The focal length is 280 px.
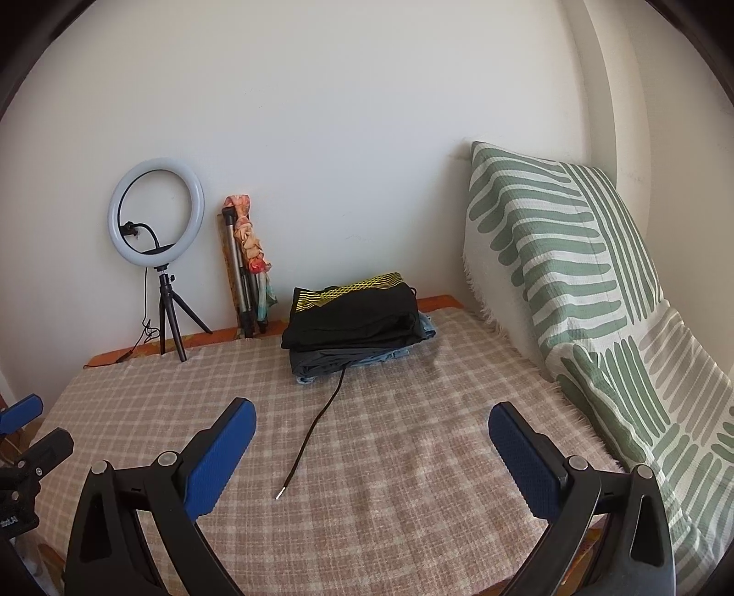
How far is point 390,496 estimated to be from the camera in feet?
0.946

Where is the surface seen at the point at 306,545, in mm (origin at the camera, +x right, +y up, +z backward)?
(-69, -253, -230)

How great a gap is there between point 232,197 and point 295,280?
256 millimetres

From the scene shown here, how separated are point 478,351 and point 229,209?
0.595 m

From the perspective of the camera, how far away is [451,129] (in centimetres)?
57.1

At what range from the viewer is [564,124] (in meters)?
0.592

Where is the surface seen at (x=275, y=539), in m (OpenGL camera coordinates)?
(-0.107, -0.254, -0.234)

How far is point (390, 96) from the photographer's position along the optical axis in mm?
510

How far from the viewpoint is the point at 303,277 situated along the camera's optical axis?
67.9 centimetres

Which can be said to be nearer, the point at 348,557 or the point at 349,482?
the point at 348,557

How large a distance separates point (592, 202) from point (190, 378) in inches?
43.45

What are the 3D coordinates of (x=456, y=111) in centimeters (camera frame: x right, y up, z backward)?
(22.1, 52.0, -54.8)

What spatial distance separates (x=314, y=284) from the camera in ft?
2.268

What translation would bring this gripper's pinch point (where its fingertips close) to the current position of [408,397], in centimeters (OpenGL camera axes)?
(6.4, -9.3, -31.2)

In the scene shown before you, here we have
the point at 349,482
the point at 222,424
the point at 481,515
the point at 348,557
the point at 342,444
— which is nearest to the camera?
the point at 222,424

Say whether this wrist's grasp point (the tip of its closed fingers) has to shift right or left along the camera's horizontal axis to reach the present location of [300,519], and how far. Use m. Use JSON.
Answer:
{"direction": "left", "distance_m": 0.082}

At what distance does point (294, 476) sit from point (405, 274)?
21.91 inches

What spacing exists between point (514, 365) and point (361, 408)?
0.294m

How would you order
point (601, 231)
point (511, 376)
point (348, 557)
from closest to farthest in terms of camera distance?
point (348, 557) → point (511, 376) → point (601, 231)

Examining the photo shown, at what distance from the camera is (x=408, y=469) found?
12.59 inches

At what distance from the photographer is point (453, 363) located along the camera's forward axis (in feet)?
1.659

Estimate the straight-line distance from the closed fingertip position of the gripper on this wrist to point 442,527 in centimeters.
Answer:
24.2

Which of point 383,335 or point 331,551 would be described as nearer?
point 331,551

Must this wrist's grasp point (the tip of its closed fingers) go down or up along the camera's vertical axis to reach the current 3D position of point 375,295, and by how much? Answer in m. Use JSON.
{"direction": "up", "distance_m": 0.079}

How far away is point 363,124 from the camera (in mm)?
535

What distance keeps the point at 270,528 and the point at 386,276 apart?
0.538 m

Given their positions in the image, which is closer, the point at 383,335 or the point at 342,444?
the point at 342,444
